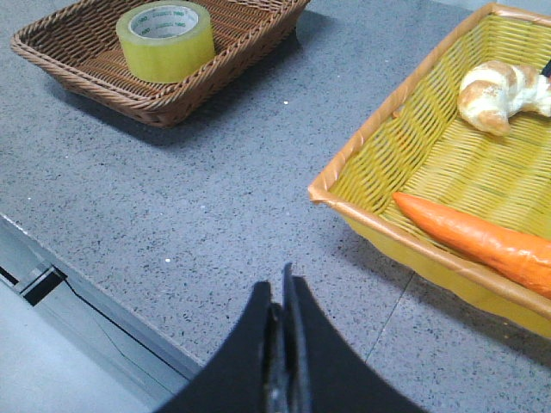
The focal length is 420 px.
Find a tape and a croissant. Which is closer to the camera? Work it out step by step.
Tape: at (165, 40), depth ~ 47.5 cm
Croissant: at (499, 92), depth ~ 41.7 cm
Compare the depths: 41.7 < 47.5
Closer to the camera: croissant
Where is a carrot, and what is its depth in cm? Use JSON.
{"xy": [482, 242], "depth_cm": 31.1}
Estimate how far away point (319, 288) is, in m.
0.34
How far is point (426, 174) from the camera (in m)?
0.40
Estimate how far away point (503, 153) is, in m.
0.42
